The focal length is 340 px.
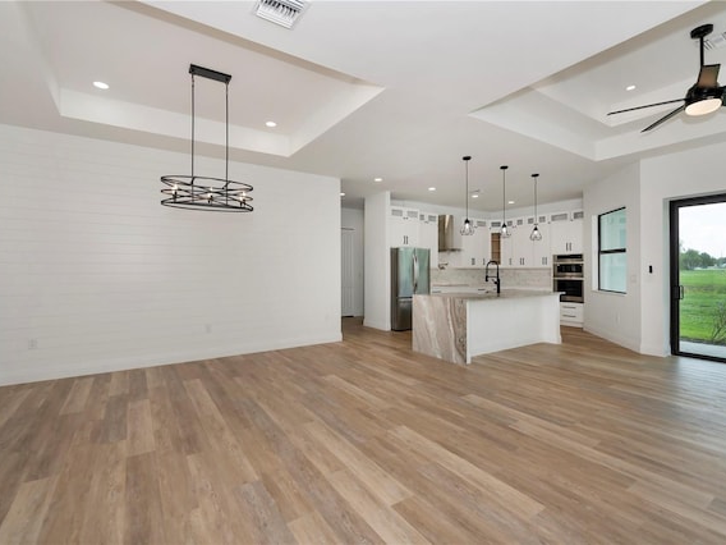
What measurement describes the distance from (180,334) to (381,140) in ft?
12.9

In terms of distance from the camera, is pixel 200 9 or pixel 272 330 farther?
pixel 272 330

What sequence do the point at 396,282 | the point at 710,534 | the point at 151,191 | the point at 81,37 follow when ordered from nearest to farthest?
the point at 710,534, the point at 81,37, the point at 151,191, the point at 396,282

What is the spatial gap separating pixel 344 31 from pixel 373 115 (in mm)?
1317

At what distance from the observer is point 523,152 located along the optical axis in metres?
4.85

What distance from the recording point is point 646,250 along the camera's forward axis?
533cm

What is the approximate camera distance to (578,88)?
3.90m

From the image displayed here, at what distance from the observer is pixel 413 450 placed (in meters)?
2.43

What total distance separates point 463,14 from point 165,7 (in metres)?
1.91

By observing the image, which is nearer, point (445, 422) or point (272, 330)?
point (445, 422)

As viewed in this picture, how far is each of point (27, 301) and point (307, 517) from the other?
14.4 ft

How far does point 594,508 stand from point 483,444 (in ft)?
2.49

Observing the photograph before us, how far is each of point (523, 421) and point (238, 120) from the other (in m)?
4.78

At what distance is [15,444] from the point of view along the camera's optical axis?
2487 mm

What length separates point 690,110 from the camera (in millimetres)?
3071

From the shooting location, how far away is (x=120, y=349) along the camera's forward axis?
14.5 feet

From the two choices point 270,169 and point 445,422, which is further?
point 270,169

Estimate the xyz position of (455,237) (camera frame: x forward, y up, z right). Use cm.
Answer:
(871, 90, 238)

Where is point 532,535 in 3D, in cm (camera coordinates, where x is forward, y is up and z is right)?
(167, -129, 83)

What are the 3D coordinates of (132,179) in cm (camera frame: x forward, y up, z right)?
(449, 126, -315)

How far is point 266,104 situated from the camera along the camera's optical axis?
401 centimetres

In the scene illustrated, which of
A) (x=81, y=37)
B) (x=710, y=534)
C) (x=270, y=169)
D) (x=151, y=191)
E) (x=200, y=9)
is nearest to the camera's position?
(x=710, y=534)

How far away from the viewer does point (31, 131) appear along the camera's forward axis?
393cm
